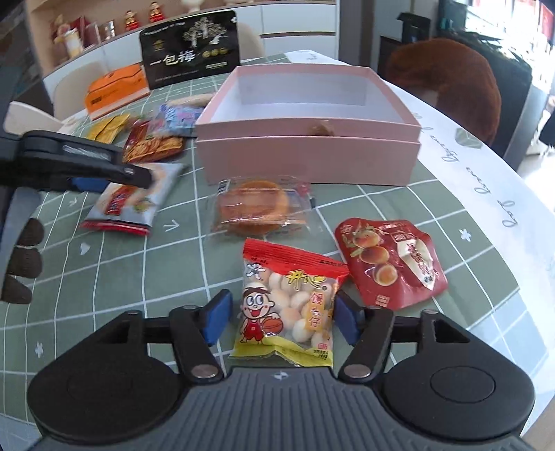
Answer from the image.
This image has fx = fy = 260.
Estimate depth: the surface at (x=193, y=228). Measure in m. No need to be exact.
Roughly 0.21 m.
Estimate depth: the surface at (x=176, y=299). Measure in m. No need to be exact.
Roughly 0.17 m.
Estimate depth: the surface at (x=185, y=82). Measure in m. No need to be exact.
Roughly 0.50 m.
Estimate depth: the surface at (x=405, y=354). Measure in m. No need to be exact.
Roughly 0.13 m.
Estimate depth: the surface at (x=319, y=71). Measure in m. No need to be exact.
Roughly 0.32 m.
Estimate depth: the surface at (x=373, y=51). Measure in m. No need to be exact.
Roughly 2.36 m.
